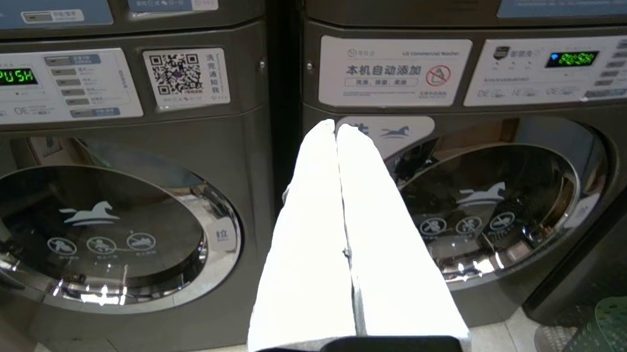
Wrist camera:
- the depth at the green laundry basket at <624, 337> in millimeters? Return JSON.
- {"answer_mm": 1168}
- depth from camera for pixel <610, 49>
I need it in millimeters. Return JSON.
- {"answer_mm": 543}
- From the camera's point of view, is pixel <123, 258> or pixel <346, 110> farther away? Return JSON.
- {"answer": "pixel <123, 258>"}
- What distance is pixel <98, 81> from the camera at in millimeters? Return JSON.
- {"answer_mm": 494}
- Depth estimate for pixel <194, 297>, please. I need it in millimeters. Return JSON.
- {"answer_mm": 930}
- Pixel <102, 186> and pixel <85, 54>: which one is nearer to the camera? Return JSON.
- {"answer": "pixel <85, 54>"}
- Based on this photo, what's the distance between pixel <194, 297> and pixel <98, 81> in millimeters? Return JSON.
- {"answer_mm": 593}
